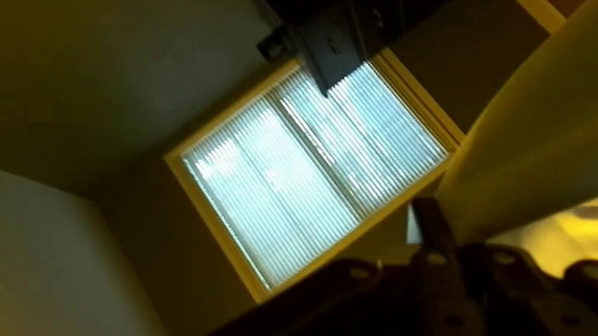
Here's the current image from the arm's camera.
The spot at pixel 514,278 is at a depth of 0.12 meters.
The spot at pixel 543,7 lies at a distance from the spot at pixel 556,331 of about 2.99 meters.
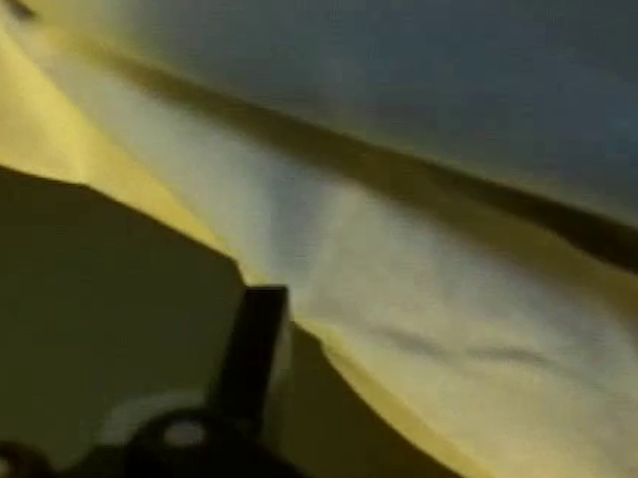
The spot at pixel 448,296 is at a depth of 0.17 meters.
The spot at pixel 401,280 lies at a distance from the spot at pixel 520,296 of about 0.02 meters.
